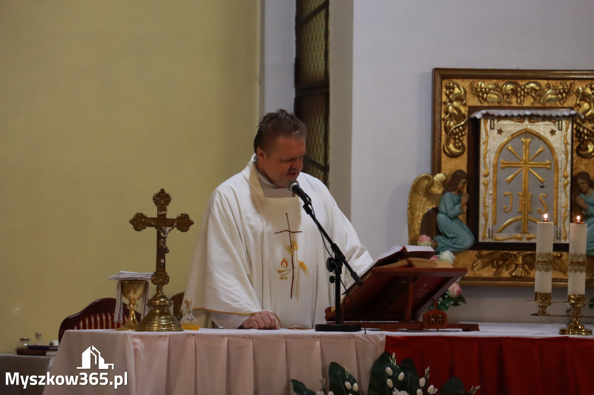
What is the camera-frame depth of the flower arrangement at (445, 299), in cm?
1127.3
